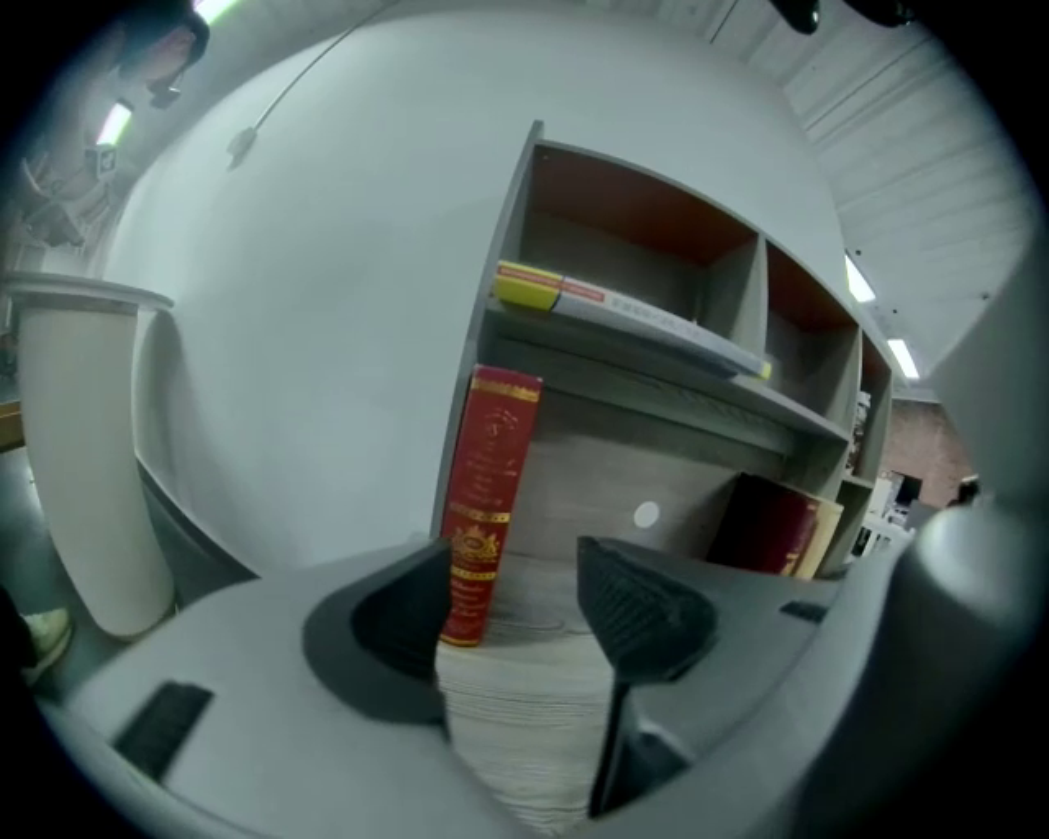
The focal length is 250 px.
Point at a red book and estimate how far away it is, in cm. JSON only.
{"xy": [487, 494], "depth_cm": 17.7}
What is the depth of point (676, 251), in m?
0.303
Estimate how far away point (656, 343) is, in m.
0.204
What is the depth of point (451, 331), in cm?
21.6
